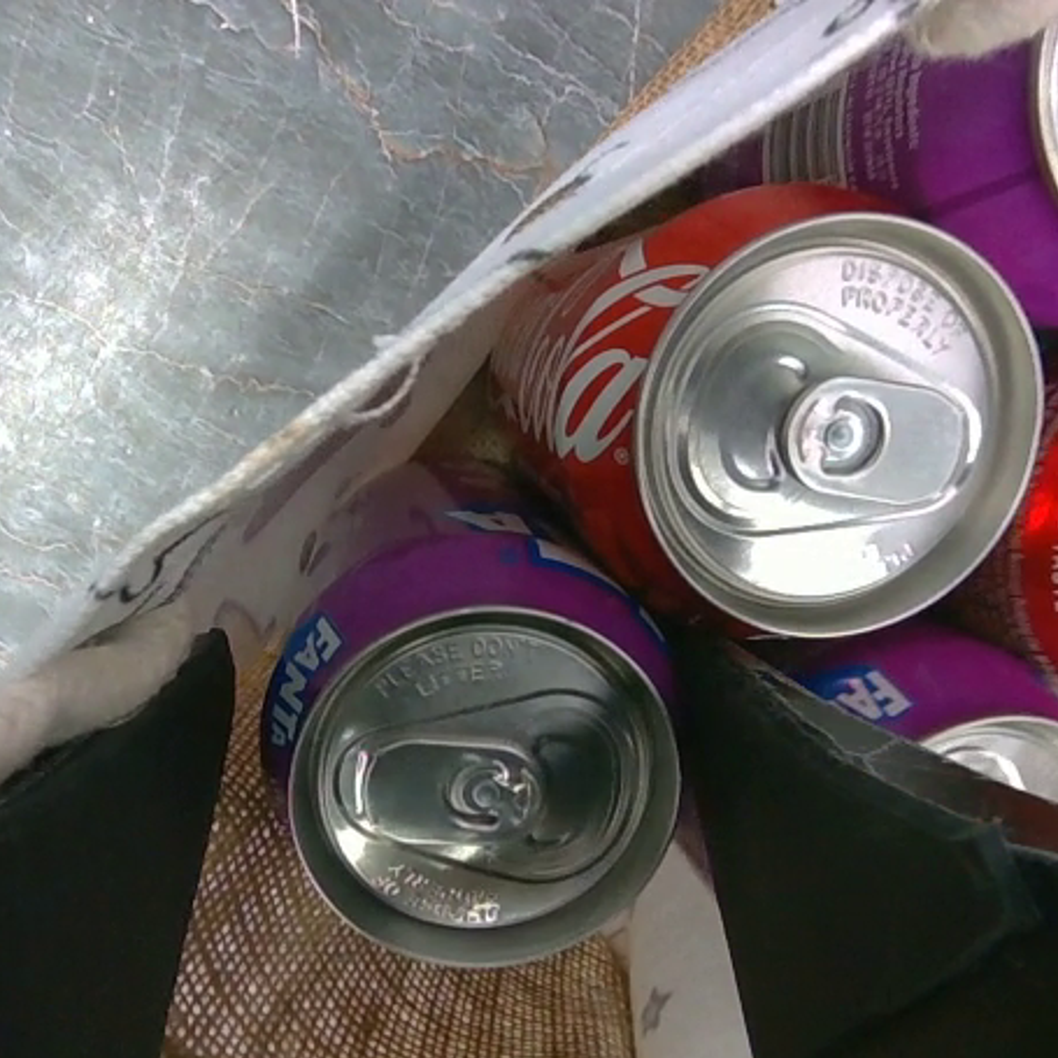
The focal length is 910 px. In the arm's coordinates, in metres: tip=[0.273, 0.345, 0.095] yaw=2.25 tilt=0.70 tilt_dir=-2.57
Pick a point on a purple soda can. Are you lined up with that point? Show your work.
Purple soda can: pixel (470, 726)
Where the gripper would land if lowered straight down: (451, 663)
Gap right in the picture ≈ 0.000 m
Gap up in the picture ≈ 0.001 m
Picture right, in the arm's axes = (cos(yaw), sin(yaw)) = (cos(2.25), sin(2.25)) = (-0.628, 0.778)
Picture up, in the arm's axes = (-sin(yaw), cos(yaw)) = (-0.778, -0.628)
Move = gap right * picture right + gap up * picture up = 0.000 * (-0.628, 0.778) + 0.001 * (-0.778, -0.628) = (-0.001, -0.001) m
Goal = tip + move = (0.273, 0.345) + (-0.001, -0.001) = (0.272, 0.344) m
Length of the move = sqrt((-0.001)^2 + (-0.001)^2) = 0.001 m
Lined up (within 0.02 m)? 0.001 < 0.02, so yes
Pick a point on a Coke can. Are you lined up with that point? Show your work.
Coke can: pixel (770, 396)
Where the gripper would land if lowered straight down: (451, 663)
Gap right in the picture ≈ 0.038 m
Gap up in the picture ≈ 0.044 m
Picture right, in the arm's axes = (cos(yaw), sin(yaw)) = (cos(2.25), sin(2.25)) = (-0.628, 0.778)
Picture up, in the arm's axes = (-sin(yaw), cos(yaw)) = (-0.778, -0.628)
Move = gap right * picture right + gap up * picture up = 0.038 * (-0.628, 0.778) + 0.044 * (-0.778, -0.628) = (-0.058, 0.002) m
Goal = tip + move = (0.273, 0.345) + (-0.058, 0.002) = (0.215, 0.347) m
Length of the move = sqrt((-0.058)^2 + 0.002^2) = 0.058 m
Lined up (within 0.02 m)? 0.058 >= 0.02, so no
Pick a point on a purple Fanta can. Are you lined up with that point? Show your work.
Purple Fanta can: pixel (919, 680)
Where the gripper would land if lowered straight down: (451, 663)
Gap right in the picture ≈ 0.066 m
Gap up in the picture ≈ 0.003 m
Picture right, in the arm's axes = (cos(yaw), sin(yaw)) = (cos(2.25), sin(2.25)) = (-0.628, 0.778)
Picture up, in the arm's axes = (-sin(yaw), cos(yaw)) = (-0.778, -0.628)
Move = gap right * picture right + gap up * picture up = 0.066 * (-0.628, 0.778) + 0.003 * (-0.778, -0.628) = (-0.044, 0.049) m
Goal = tip + move = (0.273, 0.345) + (-0.044, 0.049) = (0.229, 0.394) m
Length of the move = sqrt((-0.044)^2 + 0.049^2) = 0.066 m
Lined up (within 0.02 m)? 0.066 >= 0.02, so no
